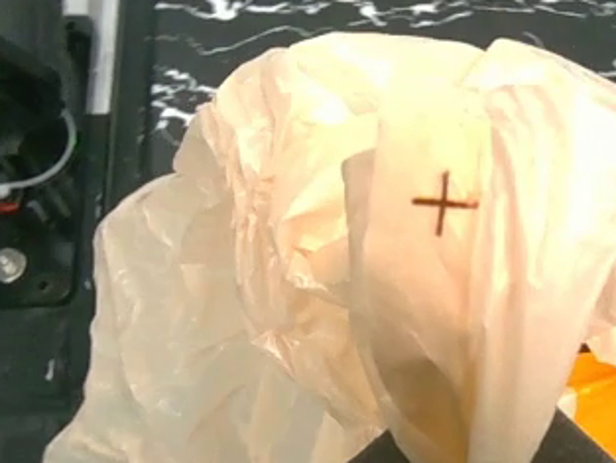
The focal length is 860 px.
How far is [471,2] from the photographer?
24.03 inches

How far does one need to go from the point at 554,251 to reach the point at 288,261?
0.187ft

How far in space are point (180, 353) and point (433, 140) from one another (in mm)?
119

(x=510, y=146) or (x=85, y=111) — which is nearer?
(x=510, y=146)

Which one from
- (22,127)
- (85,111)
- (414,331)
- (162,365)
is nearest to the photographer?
(414,331)

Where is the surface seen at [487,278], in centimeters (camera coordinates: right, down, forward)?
(1.8, 0.5, 8.5)

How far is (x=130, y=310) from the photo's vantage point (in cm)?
21.3

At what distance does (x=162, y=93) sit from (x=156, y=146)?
1.53 inches

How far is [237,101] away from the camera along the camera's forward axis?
15.6 centimetres

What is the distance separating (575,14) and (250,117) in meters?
0.515

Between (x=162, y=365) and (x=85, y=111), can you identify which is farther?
(x=85, y=111)

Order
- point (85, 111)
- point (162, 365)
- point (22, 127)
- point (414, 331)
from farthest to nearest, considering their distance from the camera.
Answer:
point (85, 111), point (22, 127), point (162, 365), point (414, 331)

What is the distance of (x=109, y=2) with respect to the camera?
24.35 inches

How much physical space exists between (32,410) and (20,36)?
202mm

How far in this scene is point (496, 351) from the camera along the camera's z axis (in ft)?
0.273

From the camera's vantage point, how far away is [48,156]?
0.540 metres

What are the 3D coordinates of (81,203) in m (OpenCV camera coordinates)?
(-0.131, -0.016, 0.554)

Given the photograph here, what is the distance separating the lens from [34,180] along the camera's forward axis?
54.3 cm

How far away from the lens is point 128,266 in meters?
0.218

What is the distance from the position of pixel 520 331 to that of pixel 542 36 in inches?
21.89

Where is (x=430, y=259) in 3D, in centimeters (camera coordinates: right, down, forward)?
(1.3, 0.3, 8.7)

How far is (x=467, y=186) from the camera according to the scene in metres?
0.088

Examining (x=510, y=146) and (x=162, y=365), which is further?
(x=162, y=365)
